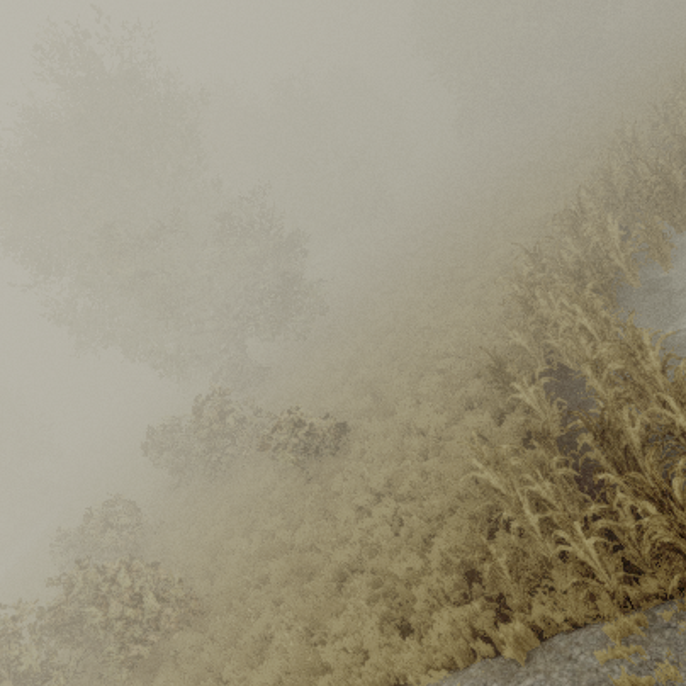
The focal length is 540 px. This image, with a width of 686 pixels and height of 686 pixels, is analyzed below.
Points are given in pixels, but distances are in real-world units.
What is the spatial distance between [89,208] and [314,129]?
93.8 ft

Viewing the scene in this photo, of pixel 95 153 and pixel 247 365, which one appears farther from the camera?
pixel 247 365

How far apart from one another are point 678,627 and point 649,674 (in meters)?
0.59

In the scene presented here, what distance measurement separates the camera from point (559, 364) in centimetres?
1250

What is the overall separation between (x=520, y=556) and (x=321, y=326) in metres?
23.0

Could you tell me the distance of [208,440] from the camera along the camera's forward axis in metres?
18.6

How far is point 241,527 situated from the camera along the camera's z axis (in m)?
14.0

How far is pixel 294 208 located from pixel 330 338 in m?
24.7

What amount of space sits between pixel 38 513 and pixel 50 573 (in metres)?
25.9

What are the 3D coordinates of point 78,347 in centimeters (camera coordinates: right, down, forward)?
(-1586, 30, 3093)

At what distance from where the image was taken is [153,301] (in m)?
22.5

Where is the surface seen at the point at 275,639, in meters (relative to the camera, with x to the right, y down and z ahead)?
(-1.23, 5.44, 9.23)

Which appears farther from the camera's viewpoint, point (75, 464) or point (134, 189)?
point (75, 464)

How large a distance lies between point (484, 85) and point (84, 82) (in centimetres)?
3089

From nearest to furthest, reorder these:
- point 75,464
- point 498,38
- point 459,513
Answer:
point 459,513 → point 498,38 → point 75,464

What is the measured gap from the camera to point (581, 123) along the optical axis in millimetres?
29438

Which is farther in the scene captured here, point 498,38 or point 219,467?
point 498,38

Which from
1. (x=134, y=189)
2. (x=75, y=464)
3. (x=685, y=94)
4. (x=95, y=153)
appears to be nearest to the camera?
(x=685, y=94)

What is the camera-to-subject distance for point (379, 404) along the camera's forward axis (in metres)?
15.6

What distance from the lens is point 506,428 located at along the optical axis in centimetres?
1072

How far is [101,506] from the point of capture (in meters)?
17.7
